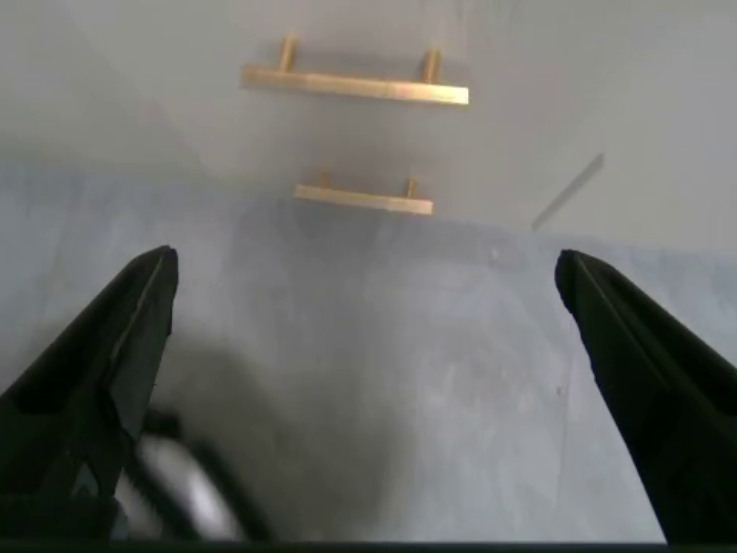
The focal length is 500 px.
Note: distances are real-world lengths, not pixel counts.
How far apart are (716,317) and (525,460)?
0.32m

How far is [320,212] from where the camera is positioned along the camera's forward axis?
2.456 feet

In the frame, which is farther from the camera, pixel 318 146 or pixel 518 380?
pixel 518 380

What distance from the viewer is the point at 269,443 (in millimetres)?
694

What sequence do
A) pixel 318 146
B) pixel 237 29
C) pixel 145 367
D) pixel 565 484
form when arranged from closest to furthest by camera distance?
pixel 145 367 < pixel 237 29 < pixel 318 146 < pixel 565 484

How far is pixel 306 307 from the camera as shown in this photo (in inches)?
28.04

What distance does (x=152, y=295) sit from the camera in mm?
118

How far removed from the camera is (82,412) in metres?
0.09

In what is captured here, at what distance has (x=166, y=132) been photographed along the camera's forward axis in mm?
471

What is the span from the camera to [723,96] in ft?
1.06

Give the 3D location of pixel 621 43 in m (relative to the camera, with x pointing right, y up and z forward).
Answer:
(0.139, 0.129, 0.288)

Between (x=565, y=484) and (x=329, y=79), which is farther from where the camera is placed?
(x=565, y=484)

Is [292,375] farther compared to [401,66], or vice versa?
[292,375]

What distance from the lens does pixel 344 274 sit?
2.365ft

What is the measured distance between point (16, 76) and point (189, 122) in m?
0.14

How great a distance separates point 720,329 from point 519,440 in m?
0.30

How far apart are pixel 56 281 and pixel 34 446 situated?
784mm

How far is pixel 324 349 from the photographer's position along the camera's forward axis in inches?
27.63

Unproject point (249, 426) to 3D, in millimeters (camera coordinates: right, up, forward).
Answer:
(-168, -210, 696)

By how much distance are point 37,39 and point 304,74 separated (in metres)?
0.19

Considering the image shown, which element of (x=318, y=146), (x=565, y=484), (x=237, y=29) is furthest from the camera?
(x=565, y=484)

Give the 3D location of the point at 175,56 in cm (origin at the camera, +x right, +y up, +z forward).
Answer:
(-13.5, 15.4, 34.2)

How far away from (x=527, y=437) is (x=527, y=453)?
21mm
